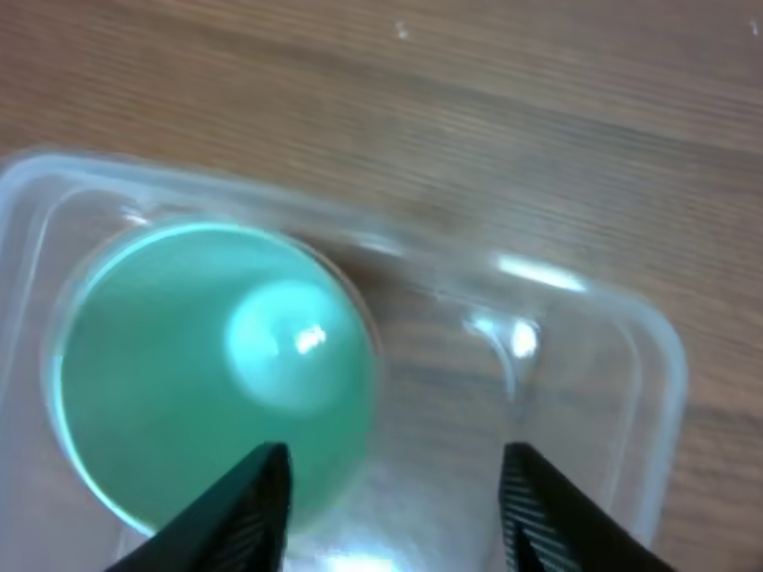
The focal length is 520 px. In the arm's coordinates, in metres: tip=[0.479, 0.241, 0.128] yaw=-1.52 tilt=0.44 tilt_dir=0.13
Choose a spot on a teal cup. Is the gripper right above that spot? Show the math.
Teal cup: pixel (209, 374)
Where the gripper would land: (400, 365)
Error right in the picture ≈ -0.055 m
Error up in the picture ≈ 0.009 m
Picture right, in the arm's axes = (cos(yaw), sin(yaw)) = (cos(-1.52), sin(-1.52)) = (0.051, -0.999)
Picture up, in the arm's axes = (-sin(yaw), cos(yaw)) = (0.999, 0.051)
Move = error right × picture right + error up × picture up = -0.055 × (0.051, -0.999) + 0.009 × (0.999, 0.051) = (0.006, 0.055) m
Target = tip + move = (0.479, 0.241) + (0.006, 0.055) = (0.485, 0.296) m
Distance to move = √(0.006² + 0.055²) = 0.055 m
Lined up (within 0.02 m)? 0.055 ≥ 0.02, so no
